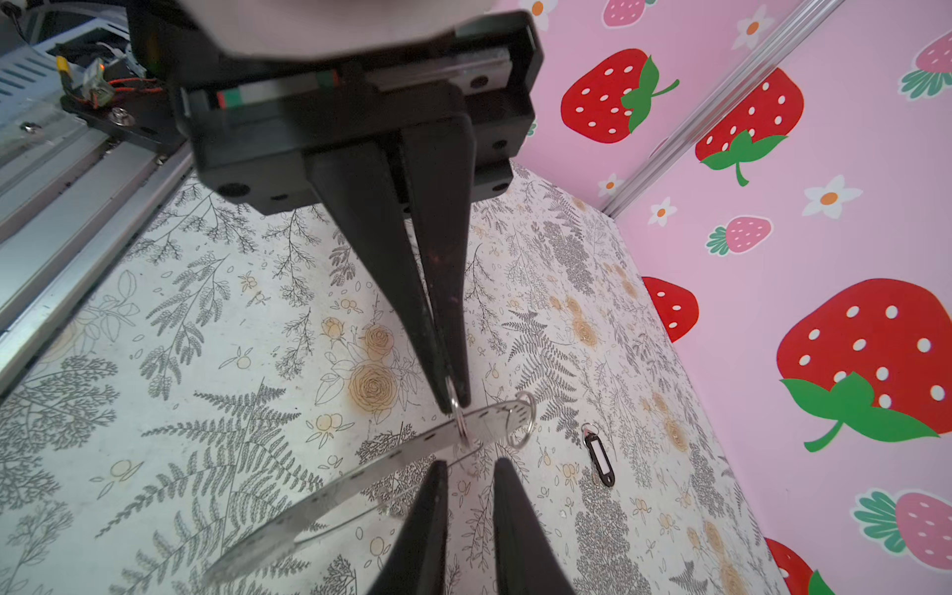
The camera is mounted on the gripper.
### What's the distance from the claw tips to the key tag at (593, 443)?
Approximately 309 mm

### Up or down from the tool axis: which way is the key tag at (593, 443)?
Down

